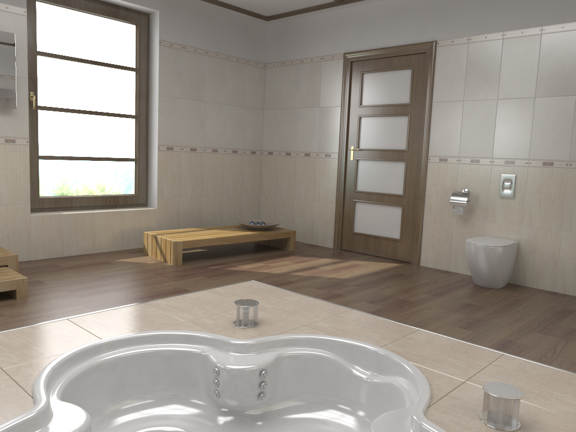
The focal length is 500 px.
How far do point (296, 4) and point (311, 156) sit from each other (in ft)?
5.35

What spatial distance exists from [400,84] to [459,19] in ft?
2.58

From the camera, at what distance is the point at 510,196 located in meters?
4.26

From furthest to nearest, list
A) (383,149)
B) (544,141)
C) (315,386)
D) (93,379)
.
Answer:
(383,149), (544,141), (315,386), (93,379)

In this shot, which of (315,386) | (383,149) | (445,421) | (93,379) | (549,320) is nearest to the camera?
(445,421)

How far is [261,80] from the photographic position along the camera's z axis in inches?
242

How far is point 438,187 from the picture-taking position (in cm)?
471

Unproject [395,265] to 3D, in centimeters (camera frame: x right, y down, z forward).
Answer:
(105, 48, 486)

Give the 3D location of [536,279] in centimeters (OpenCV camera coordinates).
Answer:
(207, 53, 416)

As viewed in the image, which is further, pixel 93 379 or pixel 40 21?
pixel 40 21

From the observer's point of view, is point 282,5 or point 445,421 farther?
point 282,5

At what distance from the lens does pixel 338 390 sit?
2716 mm

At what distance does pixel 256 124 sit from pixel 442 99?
2.39 metres

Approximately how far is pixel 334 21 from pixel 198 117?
183cm

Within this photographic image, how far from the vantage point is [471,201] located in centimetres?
450

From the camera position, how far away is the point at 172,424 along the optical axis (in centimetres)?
258

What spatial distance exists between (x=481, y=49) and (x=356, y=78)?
1344mm

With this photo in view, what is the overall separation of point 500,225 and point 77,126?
399cm

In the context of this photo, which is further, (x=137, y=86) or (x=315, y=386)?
(x=137, y=86)

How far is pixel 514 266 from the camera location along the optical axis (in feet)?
14.0

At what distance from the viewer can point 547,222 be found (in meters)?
4.08

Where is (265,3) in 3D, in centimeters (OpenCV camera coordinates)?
(-24, -225, 527)

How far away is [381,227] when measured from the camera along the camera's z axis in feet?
17.1
